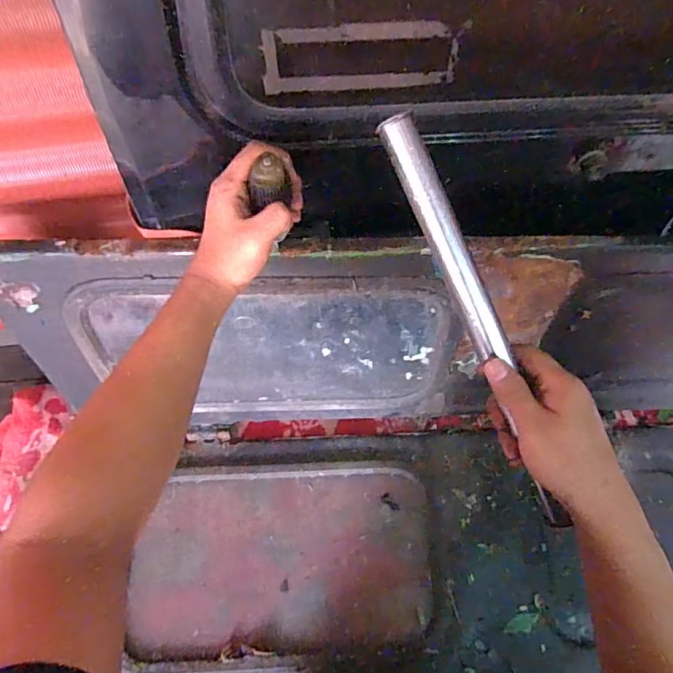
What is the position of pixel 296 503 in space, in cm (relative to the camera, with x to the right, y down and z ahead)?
(-5.7, 25.2, 73.7)

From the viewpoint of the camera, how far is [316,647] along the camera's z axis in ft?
2.108

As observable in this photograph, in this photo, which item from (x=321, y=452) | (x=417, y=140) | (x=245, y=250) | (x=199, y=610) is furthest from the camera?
(x=321, y=452)

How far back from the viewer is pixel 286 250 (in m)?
0.514

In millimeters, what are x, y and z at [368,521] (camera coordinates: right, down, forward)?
(50, 277, 724)

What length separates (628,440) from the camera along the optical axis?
770mm

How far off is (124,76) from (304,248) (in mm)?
215

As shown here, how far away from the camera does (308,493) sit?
29.20 inches

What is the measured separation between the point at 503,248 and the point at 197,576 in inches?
23.35

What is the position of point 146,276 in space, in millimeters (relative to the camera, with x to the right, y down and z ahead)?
(-201, -64, 536)

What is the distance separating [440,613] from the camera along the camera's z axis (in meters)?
0.670

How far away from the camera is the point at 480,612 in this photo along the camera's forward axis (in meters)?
0.672

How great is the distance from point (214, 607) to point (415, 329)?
462mm

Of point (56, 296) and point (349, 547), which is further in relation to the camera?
point (349, 547)

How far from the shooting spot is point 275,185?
0.378m

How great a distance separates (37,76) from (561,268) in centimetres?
54.6

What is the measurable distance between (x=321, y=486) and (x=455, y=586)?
0.239 m

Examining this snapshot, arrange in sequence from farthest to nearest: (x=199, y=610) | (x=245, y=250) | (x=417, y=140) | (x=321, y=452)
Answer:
(x=321, y=452) > (x=199, y=610) > (x=245, y=250) > (x=417, y=140)

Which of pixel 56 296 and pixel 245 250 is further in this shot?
pixel 56 296

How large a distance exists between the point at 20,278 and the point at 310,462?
1.481 feet

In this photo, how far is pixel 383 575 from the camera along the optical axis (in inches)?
27.22

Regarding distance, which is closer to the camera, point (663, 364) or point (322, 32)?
point (322, 32)

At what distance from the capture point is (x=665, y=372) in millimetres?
721
